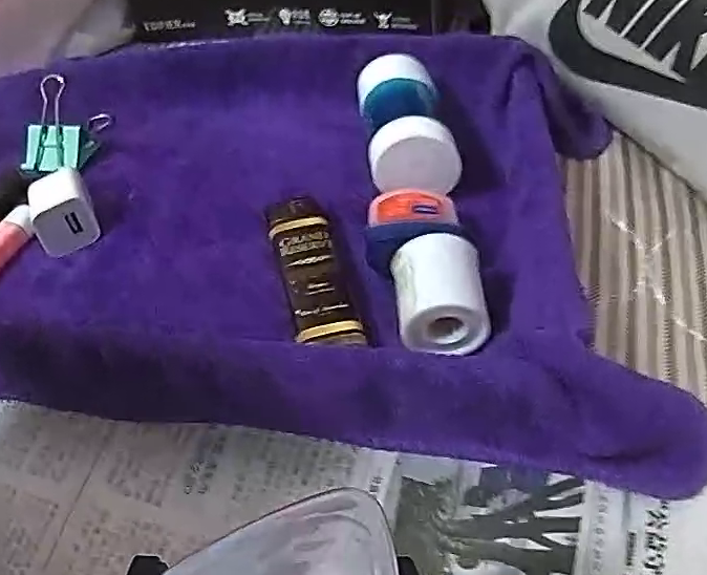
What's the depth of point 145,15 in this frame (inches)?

It's 16.4 in away.

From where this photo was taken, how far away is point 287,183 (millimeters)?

289 mm or so.

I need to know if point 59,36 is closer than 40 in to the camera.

Yes.

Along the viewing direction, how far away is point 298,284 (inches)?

Point 298,284 sits about 9.1 in away.

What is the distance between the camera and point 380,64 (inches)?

Maybe 11.5 in.

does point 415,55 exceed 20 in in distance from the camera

No.

